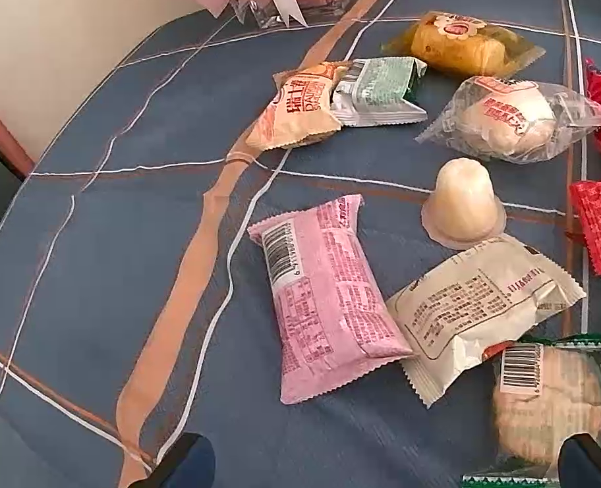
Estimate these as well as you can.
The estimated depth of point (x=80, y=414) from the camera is 23.0 cm.
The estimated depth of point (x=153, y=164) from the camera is 34.6 cm.
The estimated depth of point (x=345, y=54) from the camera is 34.3 cm.
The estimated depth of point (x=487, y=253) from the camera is 17.5 cm.
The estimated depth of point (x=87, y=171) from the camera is 39.9 cm.
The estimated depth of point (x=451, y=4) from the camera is 36.5 cm.
